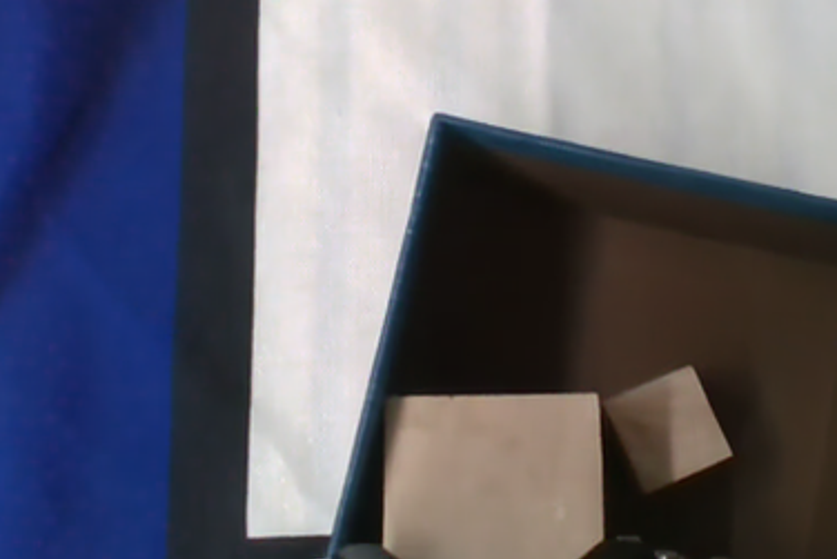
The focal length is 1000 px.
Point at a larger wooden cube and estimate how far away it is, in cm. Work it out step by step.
Position in the image: (490, 491)
Edge pixels: (383, 496), (601, 491)
Apparent size = sqrt((601 - 383)^2 + (496 - 491)^2) = 218 px
Physical size: about 5.9 cm
Distance from the camera = focal length * physical size / apparent size = 1000 * 5.9 / 218 = 27.1 cm
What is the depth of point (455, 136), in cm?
28.8
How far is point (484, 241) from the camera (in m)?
0.342
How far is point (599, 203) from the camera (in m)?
0.333
